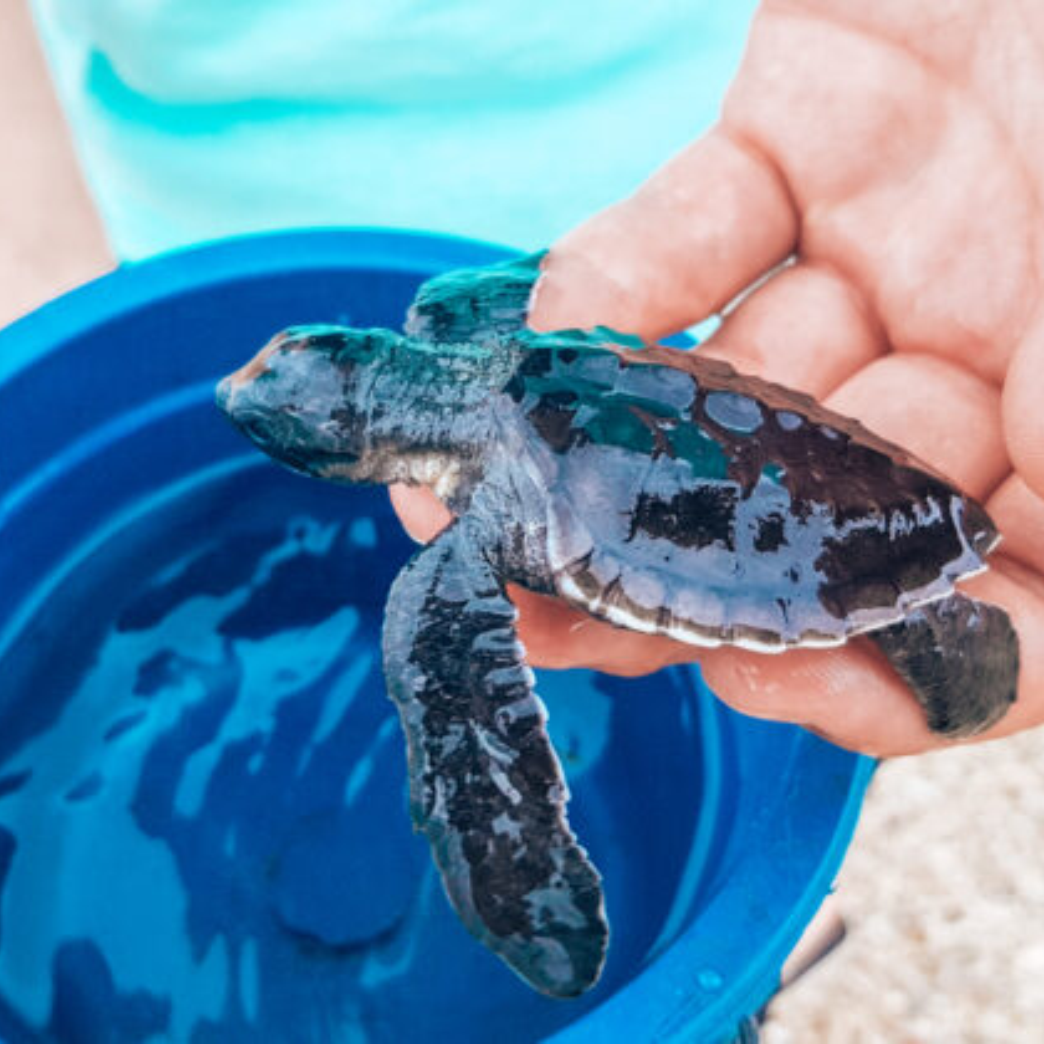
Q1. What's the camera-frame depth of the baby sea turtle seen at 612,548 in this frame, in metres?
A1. 0.200 metres

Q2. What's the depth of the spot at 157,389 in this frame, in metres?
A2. 0.263 metres

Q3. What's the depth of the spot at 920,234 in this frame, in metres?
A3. 0.240 metres

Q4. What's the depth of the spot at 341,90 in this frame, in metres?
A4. 0.297 metres

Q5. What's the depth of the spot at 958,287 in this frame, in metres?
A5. 0.233 metres

